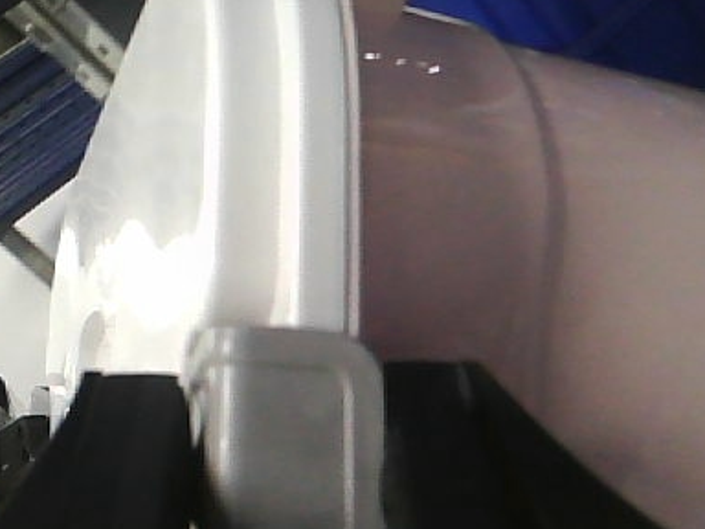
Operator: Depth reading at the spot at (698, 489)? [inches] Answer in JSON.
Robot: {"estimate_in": 7}
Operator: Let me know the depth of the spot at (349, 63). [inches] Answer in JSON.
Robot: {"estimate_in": 5}
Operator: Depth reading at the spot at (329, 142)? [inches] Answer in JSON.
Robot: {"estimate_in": 5}
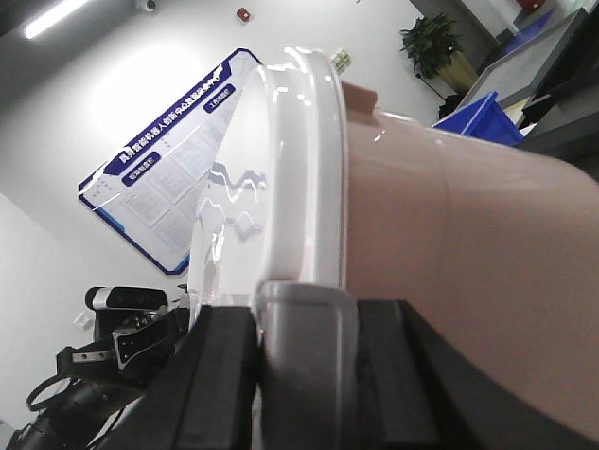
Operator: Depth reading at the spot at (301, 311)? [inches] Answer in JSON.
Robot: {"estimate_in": 4}
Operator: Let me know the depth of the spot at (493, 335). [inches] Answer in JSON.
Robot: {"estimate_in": 6}
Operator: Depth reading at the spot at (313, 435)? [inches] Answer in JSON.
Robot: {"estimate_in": 4}
